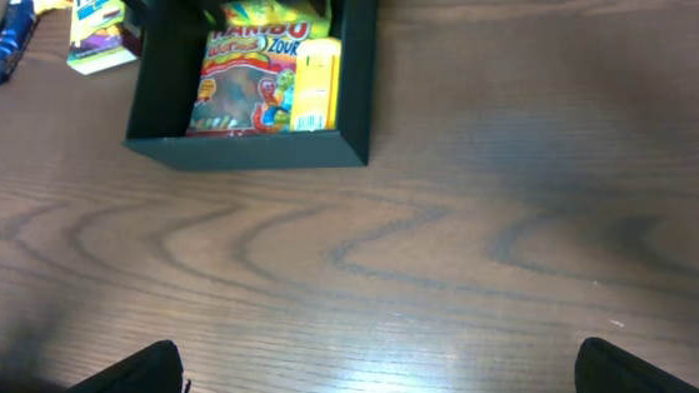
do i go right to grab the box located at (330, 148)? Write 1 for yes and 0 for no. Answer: 0
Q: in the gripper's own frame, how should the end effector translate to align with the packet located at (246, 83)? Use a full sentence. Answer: The in-plane displacement between the gripper axis and the packet located at (246, 83) amounts to 4.9 inches left and 1.3 inches up.
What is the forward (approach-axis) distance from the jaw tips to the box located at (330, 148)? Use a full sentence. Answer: The gripper's remaining advance to be level with the box located at (330, 148) is 10.0 inches.
